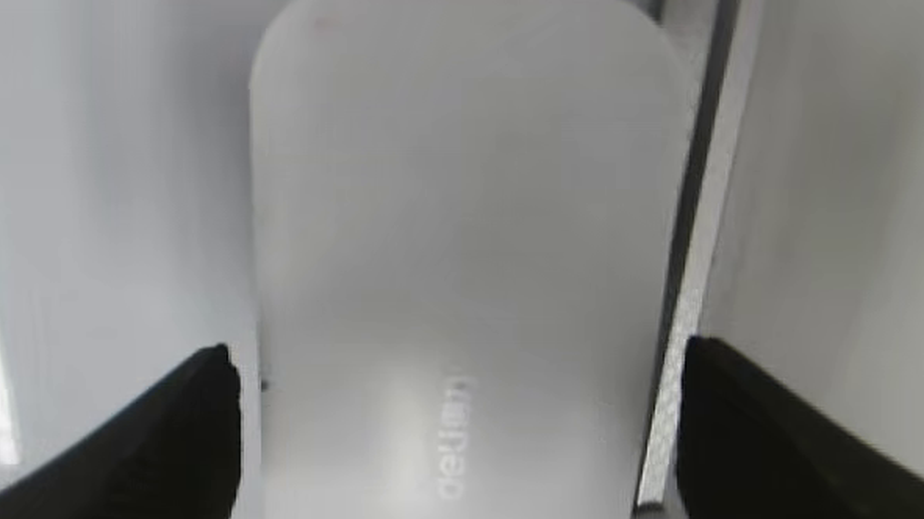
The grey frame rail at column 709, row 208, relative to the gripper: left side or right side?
Right for the grey frame rail at column 709, row 208.
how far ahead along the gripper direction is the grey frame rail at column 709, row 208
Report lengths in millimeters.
44 millimeters from the fingertips.
